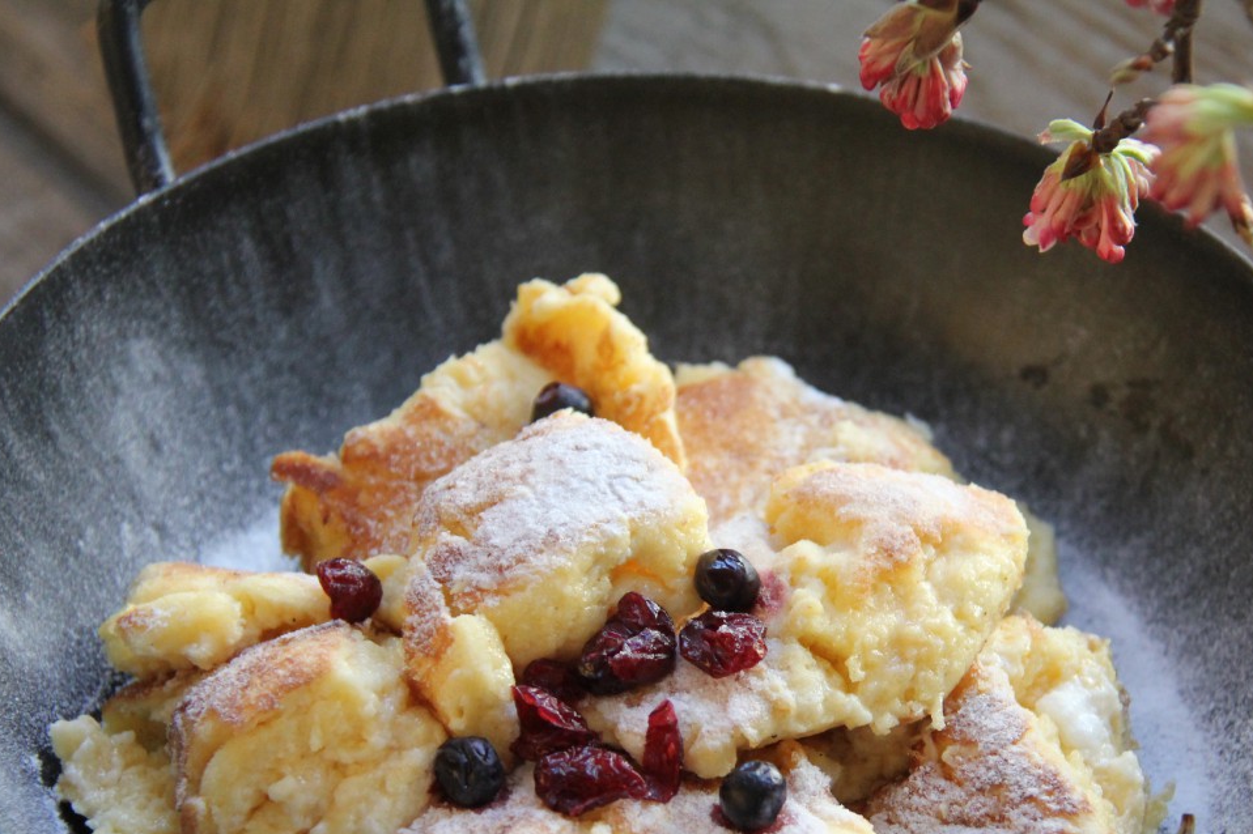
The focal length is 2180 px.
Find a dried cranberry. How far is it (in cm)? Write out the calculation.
Location: (586, 778)
Endpoints: (534, 782), (644, 777)
Apparent span = √((644 - 534)² + (782 - 777)²) = 110 px
Actual span ≈ 1.7 cm
Distance = focal length × actual span / apparent span = 2180 × 1.7 / 110 = 33.7 cm
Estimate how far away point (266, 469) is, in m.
0.448
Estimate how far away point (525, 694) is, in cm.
34.3
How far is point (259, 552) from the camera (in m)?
0.436
